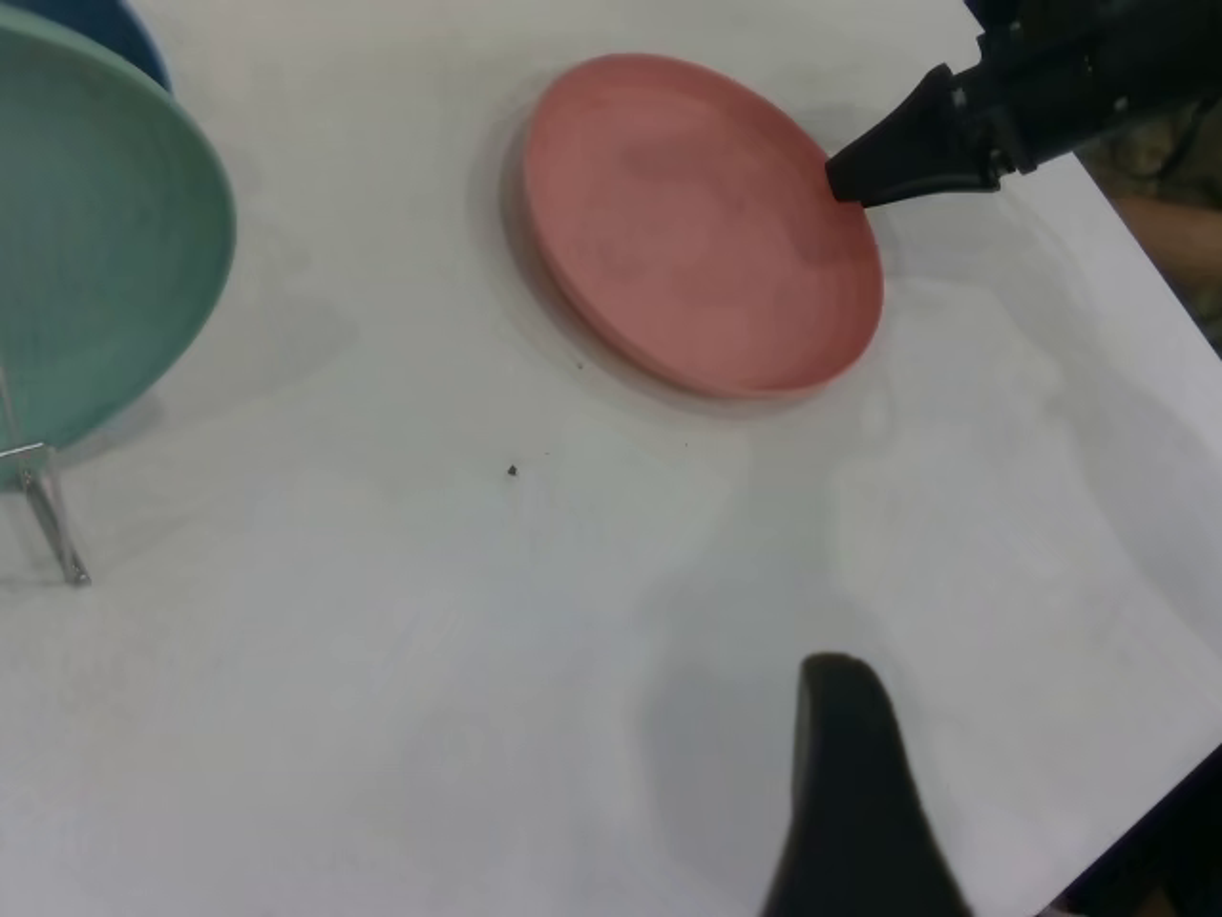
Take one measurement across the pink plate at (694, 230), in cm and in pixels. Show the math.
Actual size ≈ 19.8 cm
Opposite edges: (553, 84), (840, 372)
Size in the image = √((840 - 553)² + (372 - 84)²) = 407 px
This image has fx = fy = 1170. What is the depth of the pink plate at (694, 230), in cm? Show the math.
Distance = focal length · actual size / size in the image = 1170 · 19.8 / 407 = 56.9 cm
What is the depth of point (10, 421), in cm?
36.7
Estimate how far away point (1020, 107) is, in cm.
52.0
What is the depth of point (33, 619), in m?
0.377
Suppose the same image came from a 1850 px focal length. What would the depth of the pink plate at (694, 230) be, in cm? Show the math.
Distance = focal length · actual size / size in the image = 1850 · 19.8 / 407 = 90.0 cm
